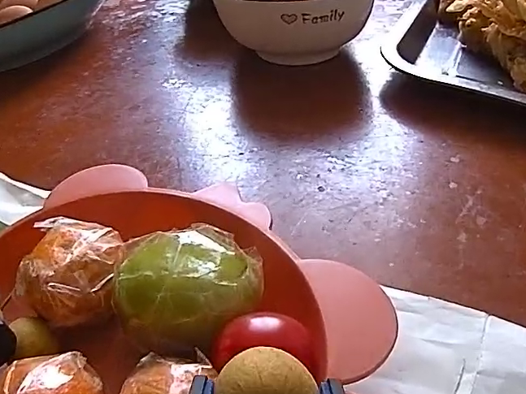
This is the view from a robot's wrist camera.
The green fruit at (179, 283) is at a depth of 151 mm.
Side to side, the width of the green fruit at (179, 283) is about 45 mm.
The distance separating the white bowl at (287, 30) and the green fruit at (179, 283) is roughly 200 mm.
